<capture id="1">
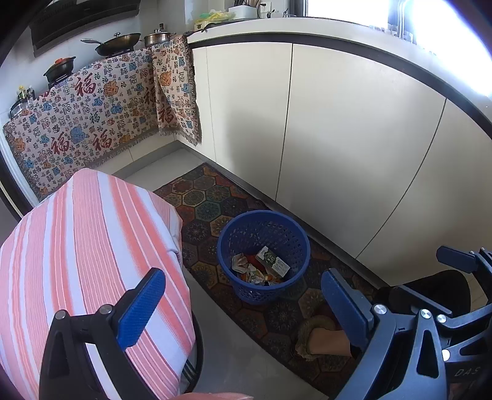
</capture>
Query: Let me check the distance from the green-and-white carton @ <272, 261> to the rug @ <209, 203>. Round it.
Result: About 45 cm.
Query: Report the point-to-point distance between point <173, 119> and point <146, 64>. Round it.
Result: About 41 cm.
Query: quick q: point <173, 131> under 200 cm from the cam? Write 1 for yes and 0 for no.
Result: 1
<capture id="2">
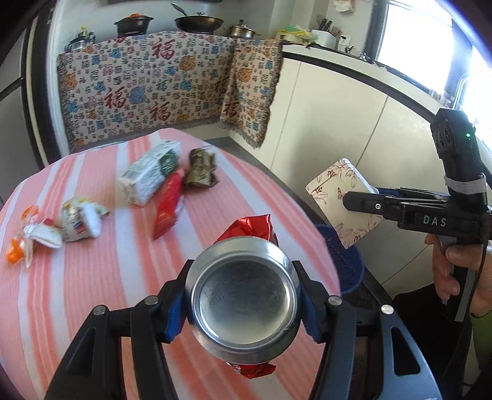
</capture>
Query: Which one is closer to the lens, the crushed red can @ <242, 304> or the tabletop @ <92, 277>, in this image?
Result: The crushed red can.
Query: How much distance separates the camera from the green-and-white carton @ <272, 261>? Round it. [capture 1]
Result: About 65 cm.
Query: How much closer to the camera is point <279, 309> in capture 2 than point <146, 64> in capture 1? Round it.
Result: 61 cm.
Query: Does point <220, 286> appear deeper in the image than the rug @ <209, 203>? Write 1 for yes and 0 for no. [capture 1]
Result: 0
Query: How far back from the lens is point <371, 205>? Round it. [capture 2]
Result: About 13 cm.
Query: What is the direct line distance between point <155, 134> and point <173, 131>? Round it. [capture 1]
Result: About 13 cm.
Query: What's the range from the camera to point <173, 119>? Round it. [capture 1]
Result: About 99 cm.
